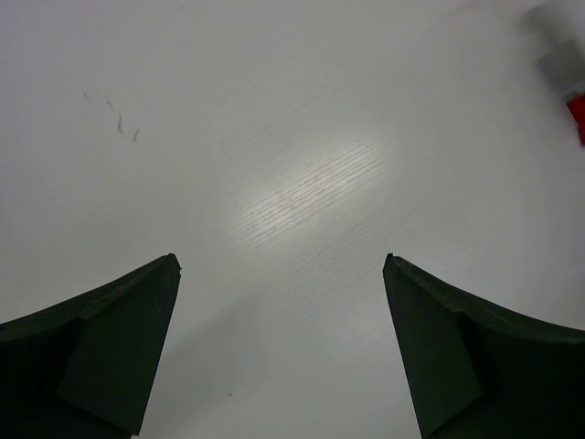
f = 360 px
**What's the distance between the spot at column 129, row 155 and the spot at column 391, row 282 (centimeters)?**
Looks like 28.8 cm.

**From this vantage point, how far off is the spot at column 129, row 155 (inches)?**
It's about 13.2 in away.

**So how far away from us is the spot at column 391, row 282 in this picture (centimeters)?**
I'd say 14.0 cm.

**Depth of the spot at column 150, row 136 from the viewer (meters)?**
Looks like 0.342 m.

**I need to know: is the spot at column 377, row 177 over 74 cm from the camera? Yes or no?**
No.

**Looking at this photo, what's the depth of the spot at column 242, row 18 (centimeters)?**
It's about 37.7 cm away.

